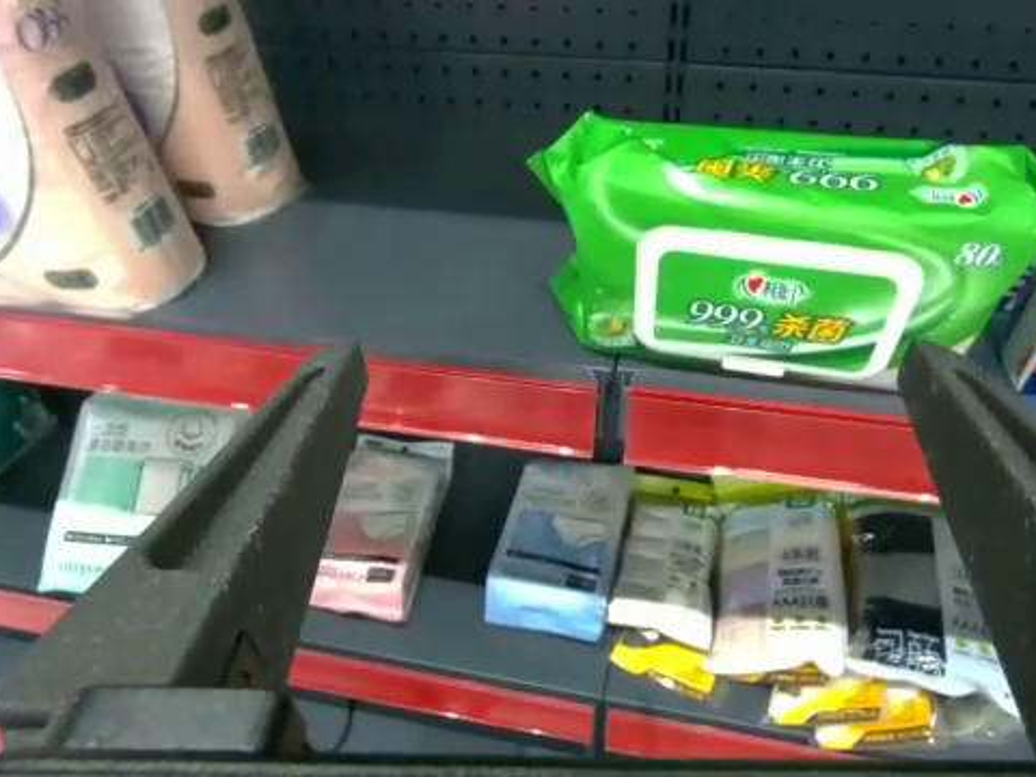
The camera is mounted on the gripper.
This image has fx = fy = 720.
Question: Is the green wipes pack at column 784, row 249's width under 5 centimeters? (Y/N)
Answer: N

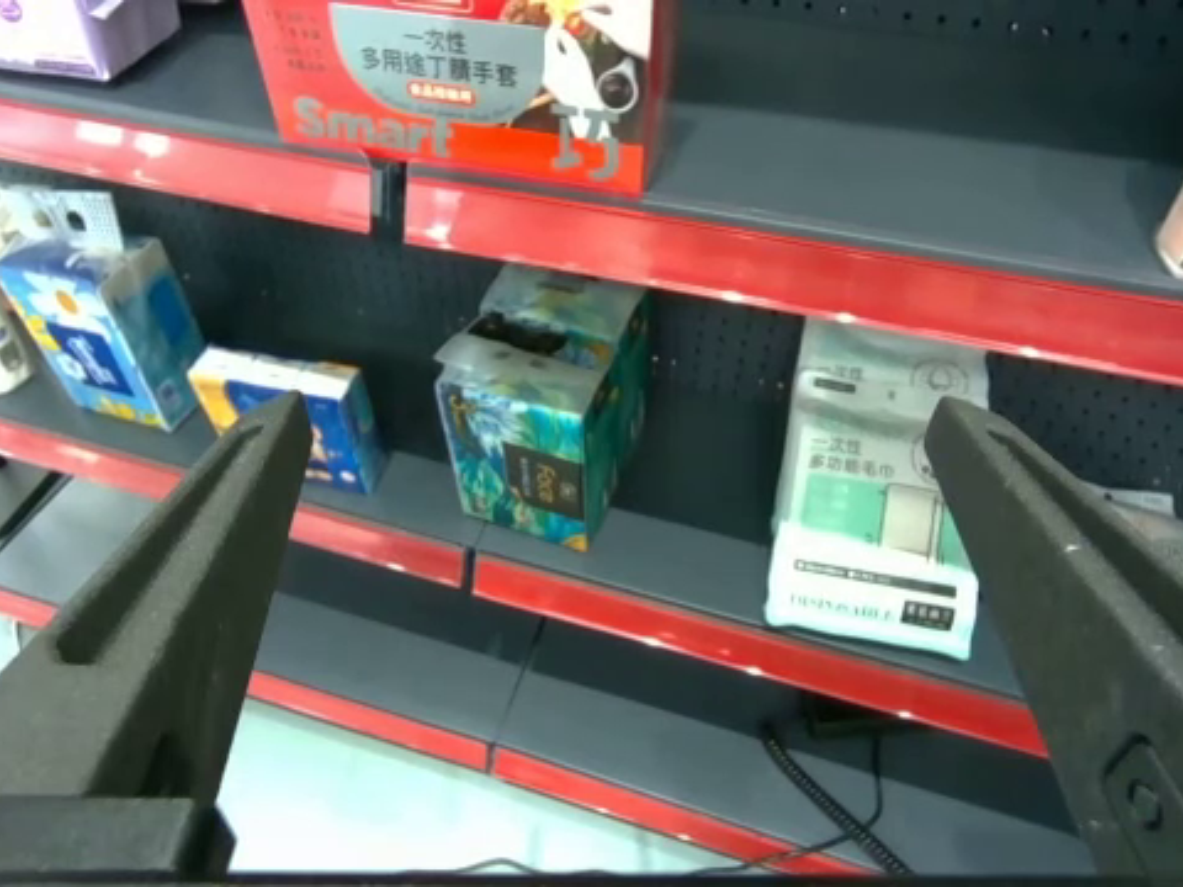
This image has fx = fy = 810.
Question: Is the teal box at column 97, row 299's width under 23 centimeters? (Y/N)
Answer: Y

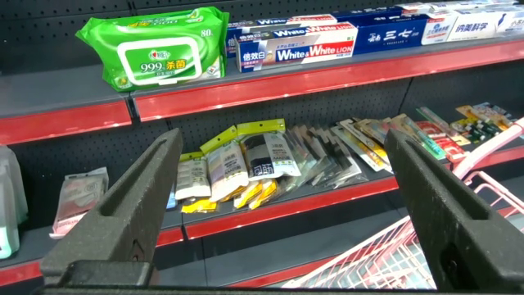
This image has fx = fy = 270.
Question: Is the blue box at column 388, row 33's width under 9 centimeters? (Y/N)
Answer: Y

